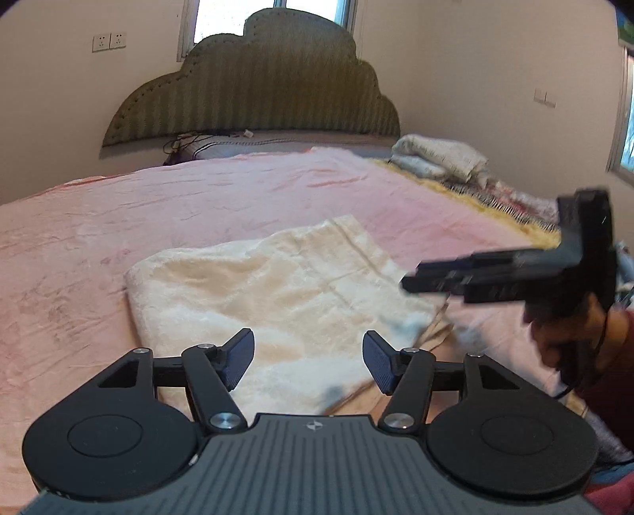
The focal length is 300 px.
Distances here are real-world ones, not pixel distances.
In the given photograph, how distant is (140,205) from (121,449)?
0.47 metres

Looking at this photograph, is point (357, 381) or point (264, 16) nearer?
point (357, 381)

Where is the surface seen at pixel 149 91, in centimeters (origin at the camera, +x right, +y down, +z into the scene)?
(-71.9, -76.2, 97.1)

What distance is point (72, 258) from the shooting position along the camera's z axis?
0.870ft

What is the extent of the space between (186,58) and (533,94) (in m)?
1.96

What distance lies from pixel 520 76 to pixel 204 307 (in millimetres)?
2131

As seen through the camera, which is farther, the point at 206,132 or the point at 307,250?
the point at 206,132

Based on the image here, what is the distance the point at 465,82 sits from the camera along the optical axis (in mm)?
1555

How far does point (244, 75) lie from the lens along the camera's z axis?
1.19 meters

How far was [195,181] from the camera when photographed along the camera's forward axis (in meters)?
0.54

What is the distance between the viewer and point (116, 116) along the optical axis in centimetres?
92.9

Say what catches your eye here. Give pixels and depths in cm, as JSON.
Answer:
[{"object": "pink bedspread", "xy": [158, 205], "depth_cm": 42.1}, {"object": "padded green headboard", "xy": [253, 87], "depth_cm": 124.5}, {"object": "cream pants", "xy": [277, 285], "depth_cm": 28.1}]

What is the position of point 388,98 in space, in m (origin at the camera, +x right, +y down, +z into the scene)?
(0.521, -1.205, 1.821)

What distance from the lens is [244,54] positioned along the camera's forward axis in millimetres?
1127

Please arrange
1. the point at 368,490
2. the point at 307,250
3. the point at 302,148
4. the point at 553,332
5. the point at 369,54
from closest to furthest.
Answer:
the point at 368,490 < the point at 553,332 < the point at 307,250 < the point at 302,148 < the point at 369,54

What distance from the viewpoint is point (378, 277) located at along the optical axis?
1.047 ft

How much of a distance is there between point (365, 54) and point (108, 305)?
2.00 meters

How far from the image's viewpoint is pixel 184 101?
1089mm
